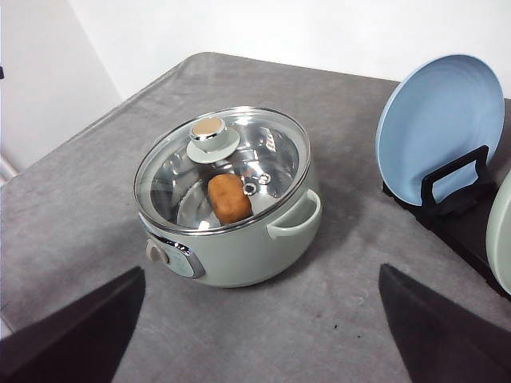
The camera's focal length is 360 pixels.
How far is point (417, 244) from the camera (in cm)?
48.8
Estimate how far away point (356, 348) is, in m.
0.408
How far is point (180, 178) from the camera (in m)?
0.552
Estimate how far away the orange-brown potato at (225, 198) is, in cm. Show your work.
True span ≈ 4.8 cm
Edges: (211, 205), (243, 191)
Apparent span = sqrt((243 - 211)^2 + (205 - 191)^2) = 35 px
Distance from the camera = focal length * true span / apparent span = 360 * 4.8 / 35 = 49.4 cm
